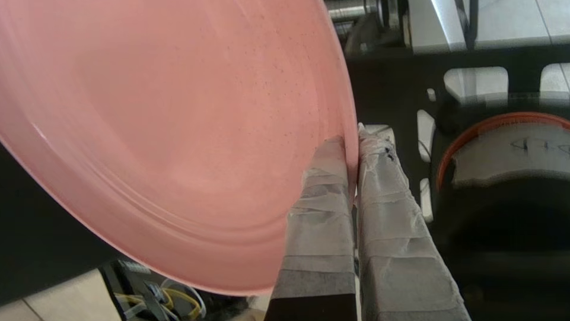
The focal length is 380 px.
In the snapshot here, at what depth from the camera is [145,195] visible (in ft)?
0.77

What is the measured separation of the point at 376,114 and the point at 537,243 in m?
0.13

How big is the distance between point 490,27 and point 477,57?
87.6 cm

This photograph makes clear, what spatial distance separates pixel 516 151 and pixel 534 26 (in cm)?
93.6

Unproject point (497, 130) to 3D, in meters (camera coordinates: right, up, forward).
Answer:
(0.113, 0.016, 0.192)

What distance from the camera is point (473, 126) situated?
20.9cm

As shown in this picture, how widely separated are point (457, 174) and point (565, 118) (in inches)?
2.66

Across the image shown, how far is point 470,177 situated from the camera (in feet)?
0.56

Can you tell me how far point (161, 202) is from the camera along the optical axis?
0.764 ft

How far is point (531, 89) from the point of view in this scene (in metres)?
0.20

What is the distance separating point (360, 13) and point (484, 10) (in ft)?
1.10

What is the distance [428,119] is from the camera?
0.24 meters

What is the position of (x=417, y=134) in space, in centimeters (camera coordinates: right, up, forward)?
(8.9, 1.7, 24.7)

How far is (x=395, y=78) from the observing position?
237 mm

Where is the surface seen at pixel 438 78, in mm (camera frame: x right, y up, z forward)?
(94, 50, 224)

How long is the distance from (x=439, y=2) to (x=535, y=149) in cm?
67.6

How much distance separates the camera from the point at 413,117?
0.793 ft

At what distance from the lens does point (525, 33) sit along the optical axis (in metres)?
0.89
